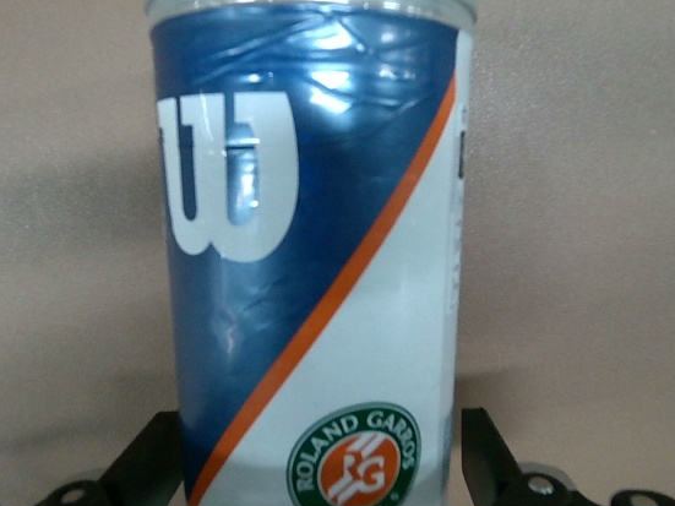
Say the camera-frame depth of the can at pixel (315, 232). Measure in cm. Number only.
8.7

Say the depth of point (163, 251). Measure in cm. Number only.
16.5

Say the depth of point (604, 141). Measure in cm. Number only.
15.3

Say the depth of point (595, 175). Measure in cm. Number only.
15.5

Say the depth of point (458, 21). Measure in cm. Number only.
14.0

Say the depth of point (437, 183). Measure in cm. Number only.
9.4

